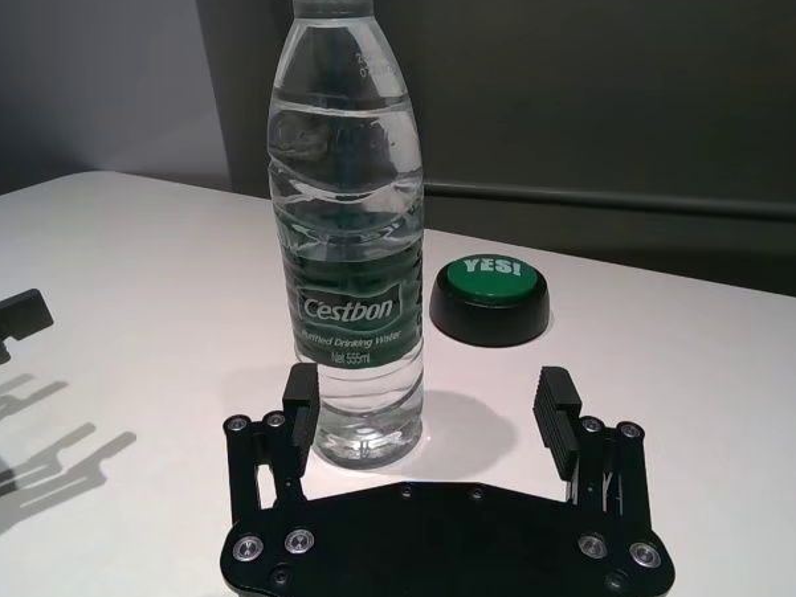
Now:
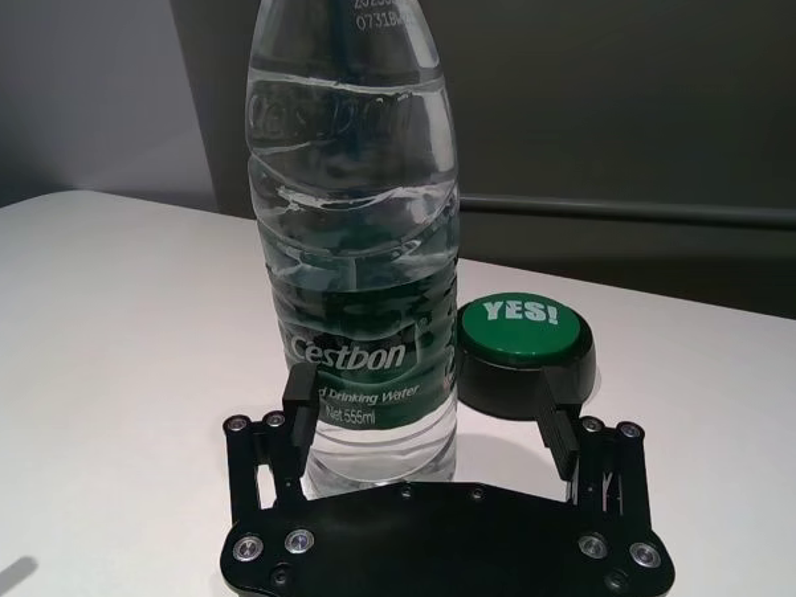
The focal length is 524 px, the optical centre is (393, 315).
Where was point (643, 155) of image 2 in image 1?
[611, 147]
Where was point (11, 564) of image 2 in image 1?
[115, 438]
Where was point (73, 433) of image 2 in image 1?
[141, 357]
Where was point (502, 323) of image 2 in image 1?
[478, 274]
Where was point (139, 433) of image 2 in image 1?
[195, 356]
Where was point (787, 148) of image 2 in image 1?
[735, 144]
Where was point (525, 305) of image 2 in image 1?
[495, 261]
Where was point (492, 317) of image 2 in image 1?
[470, 269]
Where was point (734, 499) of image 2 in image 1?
[641, 396]
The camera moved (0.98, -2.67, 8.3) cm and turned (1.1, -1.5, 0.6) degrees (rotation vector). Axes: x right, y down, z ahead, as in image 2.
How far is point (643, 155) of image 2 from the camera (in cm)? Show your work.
Same point in image 1: (611, 147)
Lens distortion: small
With the camera's turn undone = (611, 147) rotated by (-1.1, 1.5, -0.6) degrees = (624, 154)
Shift in x = 624 - 643 = -19 px
Pixels from centre = 624 - 393 = 231 px
Depth = (focal length × move right - pixels from centre × move ahead) / shift = (524 × 0.98 - 231 × 8.3) / (-19) = (513.52 - 1917.3) / (-19) = -1403.78 / (-19) = 73.9 cm
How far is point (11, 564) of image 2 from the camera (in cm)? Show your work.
Same point in image 1: (115, 438)
Lens distortion: small
With the camera's turn undone = (115, 438) rotated by (-1.1, 1.5, -0.6) degrees = (132, 450)
Shift in x = 132 - 11 = 121 px
Pixels from centre = 132 - 393 = -261 px
Depth = (focal length × move right - pixels from centre × move ahead) / shift = (524 × 0.98 - (-261) × 8.3) / 121 = (513.52 - (-2166.3)) / 121 = 2679.82 / 121 = 22.1 cm
